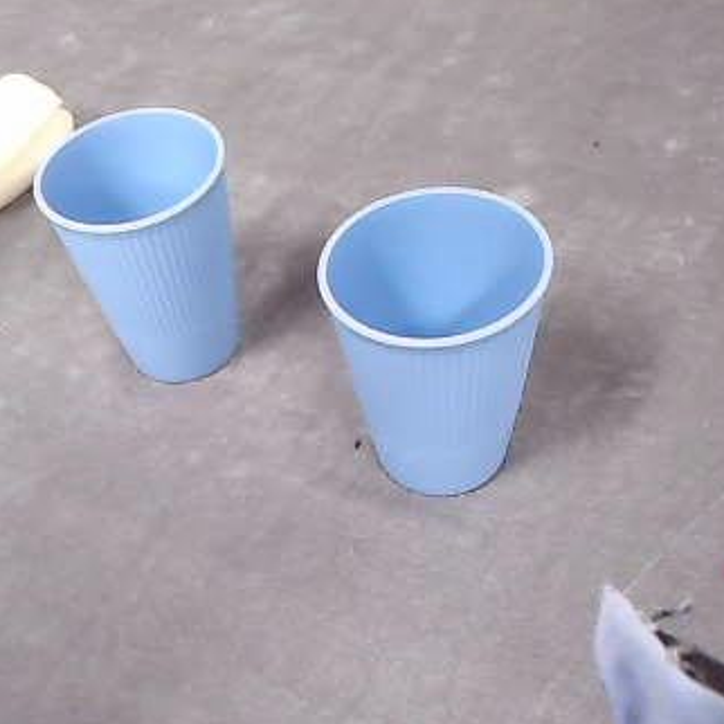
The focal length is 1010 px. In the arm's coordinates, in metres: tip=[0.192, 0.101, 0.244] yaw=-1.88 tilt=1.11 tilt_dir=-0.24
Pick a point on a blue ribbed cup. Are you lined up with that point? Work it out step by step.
Blue ribbed cup: at (437, 275)
Spot straight below the gripper: below the picture
Offset right in the picture ≈ 0.052 m
Offset up in the picture ≈ 0.252 m
Picture right, in the arm's axes = (cos(yaw), sin(yaw)) = (cos(-1.88), sin(-1.88)) = (-0.304, -0.953)
Picture up, in the arm's axes = (-sin(yaw), cos(yaw)) = (0.953, -0.304)
Move = offset right * picture right + offset up * picture up = 0.052 * (-0.304, -0.953) + 0.252 * (0.953, -0.304) = (0.224, -0.126) m
New position = tip + move = (0.192, 0.101) + (0.224, -0.126) = (0.416, -0.025) m
Length of the move = sqrt(0.224^2 + (-0.126)^2) = 0.257 m
Lined up (within 0.02 m)? 0.257 >= 0.02, so no
